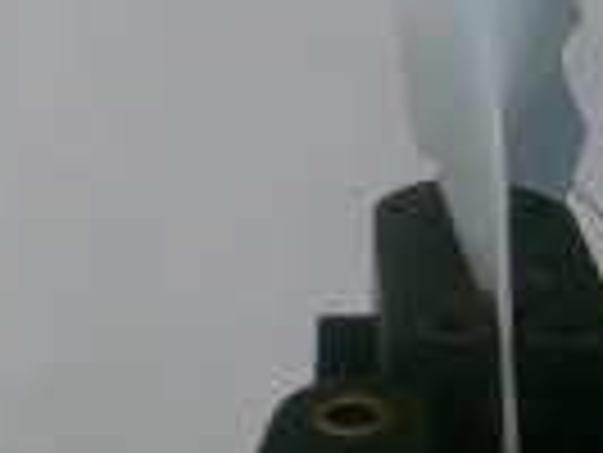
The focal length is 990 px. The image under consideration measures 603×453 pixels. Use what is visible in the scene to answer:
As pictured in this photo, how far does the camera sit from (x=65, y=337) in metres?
0.255

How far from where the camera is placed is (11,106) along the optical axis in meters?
0.276

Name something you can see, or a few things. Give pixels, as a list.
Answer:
- packet [487,88]

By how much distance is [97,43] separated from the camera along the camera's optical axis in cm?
28.0

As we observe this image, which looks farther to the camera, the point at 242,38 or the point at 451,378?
the point at 242,38

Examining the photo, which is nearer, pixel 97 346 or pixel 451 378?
pixel 451 378

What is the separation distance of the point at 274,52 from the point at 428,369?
19.9 centimetres

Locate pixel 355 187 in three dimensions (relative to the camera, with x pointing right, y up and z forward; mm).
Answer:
(15, 10, 260)

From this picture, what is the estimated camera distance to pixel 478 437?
8.5cm

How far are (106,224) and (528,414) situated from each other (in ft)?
0.631

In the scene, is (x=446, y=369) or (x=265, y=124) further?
(x=265, y=124)

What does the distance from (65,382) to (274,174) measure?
0.246 ft

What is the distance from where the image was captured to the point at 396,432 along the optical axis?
3.00 inches

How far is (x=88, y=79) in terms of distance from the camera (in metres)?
0.277

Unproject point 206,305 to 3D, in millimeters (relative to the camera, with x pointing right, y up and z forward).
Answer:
(-24, -20, 254)

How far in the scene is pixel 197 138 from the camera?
26.9 centimetres

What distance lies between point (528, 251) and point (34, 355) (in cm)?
18.0

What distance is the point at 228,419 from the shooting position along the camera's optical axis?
0.244 m
